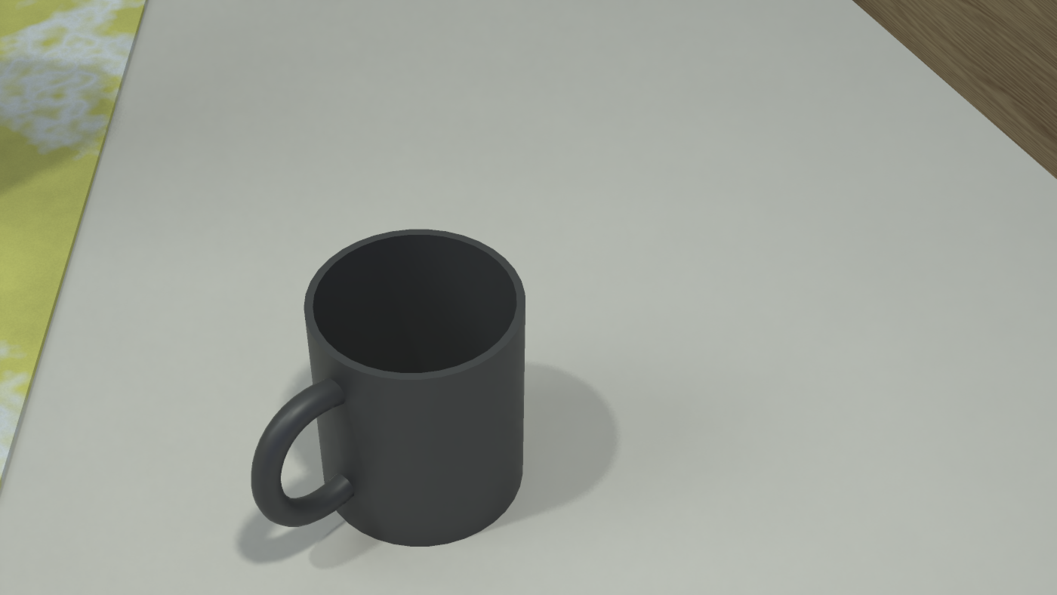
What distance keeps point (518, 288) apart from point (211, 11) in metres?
0.357

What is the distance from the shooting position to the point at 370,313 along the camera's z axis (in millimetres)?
568

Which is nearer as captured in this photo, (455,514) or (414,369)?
(455,514)

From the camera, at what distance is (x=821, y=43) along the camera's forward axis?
79.7 cm

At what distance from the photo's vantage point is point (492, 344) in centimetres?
57.1

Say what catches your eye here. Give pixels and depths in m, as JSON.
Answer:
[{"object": "mug", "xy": [407, 426], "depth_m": 0.512}]

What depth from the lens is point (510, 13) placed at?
2.671 ft

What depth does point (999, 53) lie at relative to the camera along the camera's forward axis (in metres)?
2.199

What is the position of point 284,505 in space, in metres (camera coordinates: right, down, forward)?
(-0.082, 0.070, 0.519)

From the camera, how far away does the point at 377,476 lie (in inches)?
20.97

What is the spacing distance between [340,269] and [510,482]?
99 millimetres

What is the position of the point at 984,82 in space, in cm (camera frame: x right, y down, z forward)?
(63.2, -29.7, 214.5)

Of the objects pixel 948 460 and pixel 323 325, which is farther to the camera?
pixel 948 460

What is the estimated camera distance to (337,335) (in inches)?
22.02

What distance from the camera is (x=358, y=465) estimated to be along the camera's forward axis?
534 mm

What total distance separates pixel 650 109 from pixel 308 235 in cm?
18.3

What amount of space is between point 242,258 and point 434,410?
0.193 metres

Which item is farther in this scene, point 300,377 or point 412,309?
point 300,377
